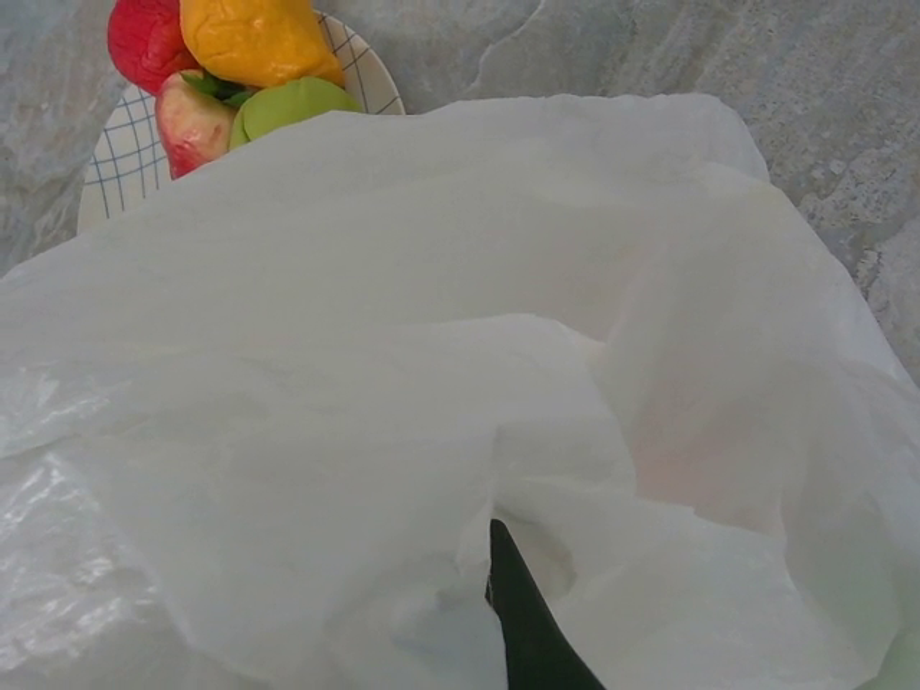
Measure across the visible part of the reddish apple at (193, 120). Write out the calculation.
Physical size ~ 4.1 cm
Edge pixels: (158, 131), (231, 109)
Apparent size = sqrt((231 - 158)**2 + (131 - 109)**2) = 76 px
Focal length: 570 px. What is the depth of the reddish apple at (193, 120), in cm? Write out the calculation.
Distance from the camera = focal length * physical size / apparent size = 570 * 4.1 / 76 = 30.8 cm
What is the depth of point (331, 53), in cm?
30.7
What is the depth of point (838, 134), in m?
0.238
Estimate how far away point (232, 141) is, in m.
0.270
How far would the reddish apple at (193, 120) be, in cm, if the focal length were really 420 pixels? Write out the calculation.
Distance from the camera = focal length * physical size / apparent size = 420 * 4.1 / 76 = 22.7 cm
